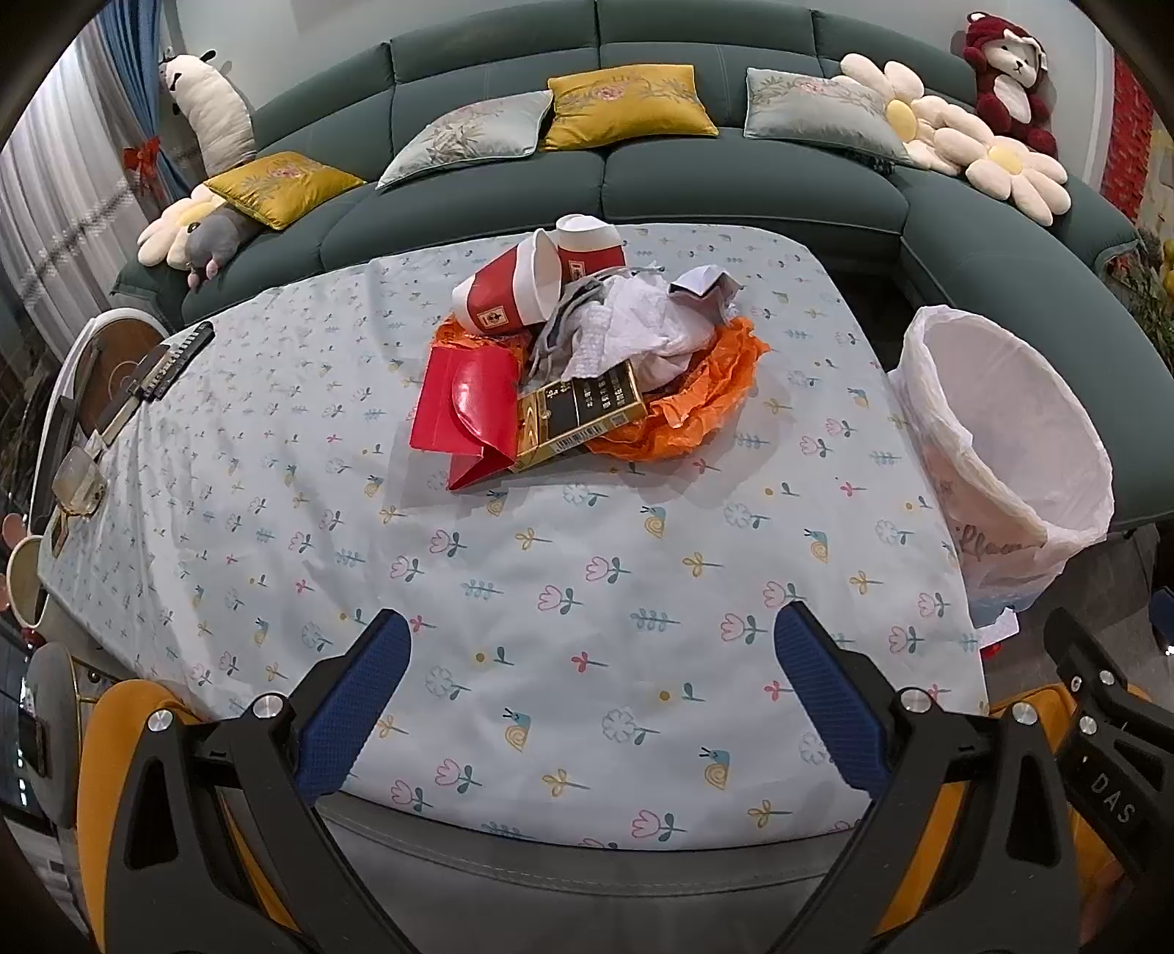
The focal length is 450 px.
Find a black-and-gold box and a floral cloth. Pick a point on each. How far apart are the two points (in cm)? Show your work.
Black-and-gold box: pixel (580, 419), depth ≈ 27.1 cm
Floral cloth: pixel (514, 588), depth ≈ 24.2 cm
Difference in the image plane ≈ 10.2 cm
Depth difference = 27.1 - 24.2 = 2.9 cm
Straight-line distance = √(difference in the image plane² + depth difference²) = √(10.2² + 2.9²) = 10.6 cm
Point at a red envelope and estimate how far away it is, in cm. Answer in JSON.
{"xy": [470, 412], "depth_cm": 26.6}
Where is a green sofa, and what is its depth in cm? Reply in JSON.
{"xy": [734, 177], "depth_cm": 74.3}
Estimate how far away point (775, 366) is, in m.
0.32
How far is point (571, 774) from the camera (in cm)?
17.9
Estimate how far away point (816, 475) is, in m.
0.26
